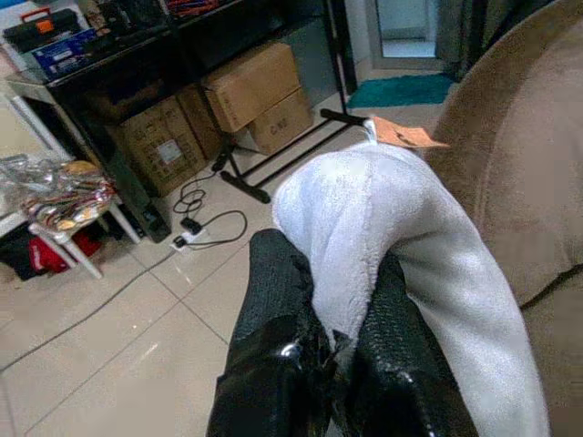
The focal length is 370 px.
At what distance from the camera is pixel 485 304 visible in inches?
3.57

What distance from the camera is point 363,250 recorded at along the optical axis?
6.2 centimetres

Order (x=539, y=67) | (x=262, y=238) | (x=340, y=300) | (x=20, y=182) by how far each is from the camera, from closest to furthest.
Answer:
(x=340, y=300) → (x=262, y=238) → (x=539, y=67) → (x=20, y=182)

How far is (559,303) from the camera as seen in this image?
48.0cm

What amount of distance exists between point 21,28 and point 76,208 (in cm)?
69.9

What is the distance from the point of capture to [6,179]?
51.04 inches

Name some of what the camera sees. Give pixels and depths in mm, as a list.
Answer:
- white fabric (383, 209): 64 mm

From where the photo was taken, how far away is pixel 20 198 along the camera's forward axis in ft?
4.108

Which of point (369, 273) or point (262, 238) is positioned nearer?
point (369, 273)

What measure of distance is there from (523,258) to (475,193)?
0.107 meters

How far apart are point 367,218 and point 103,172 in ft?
4.673

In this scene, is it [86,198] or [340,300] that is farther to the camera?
[86,198]

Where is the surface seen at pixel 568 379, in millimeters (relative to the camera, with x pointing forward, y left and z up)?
(406, -303, -181)

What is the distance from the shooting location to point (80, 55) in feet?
4.201

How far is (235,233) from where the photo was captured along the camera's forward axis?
135.3 cm

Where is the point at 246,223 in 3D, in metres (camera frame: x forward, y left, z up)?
(1.381, 0.173, -0.033)

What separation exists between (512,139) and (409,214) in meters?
0.408

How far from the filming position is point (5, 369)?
1180 mm
